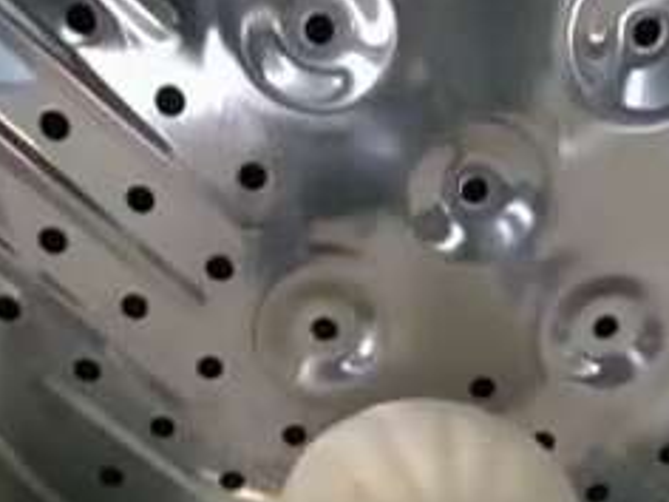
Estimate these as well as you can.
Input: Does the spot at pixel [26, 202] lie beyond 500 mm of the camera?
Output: nope
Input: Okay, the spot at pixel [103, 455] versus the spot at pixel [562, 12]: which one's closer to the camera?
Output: spot at pixel [562, 12]
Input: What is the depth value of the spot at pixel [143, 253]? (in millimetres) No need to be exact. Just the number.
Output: 228
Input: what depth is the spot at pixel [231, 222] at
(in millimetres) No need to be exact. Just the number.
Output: 225
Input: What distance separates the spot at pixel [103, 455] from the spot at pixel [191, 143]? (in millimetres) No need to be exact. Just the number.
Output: 92
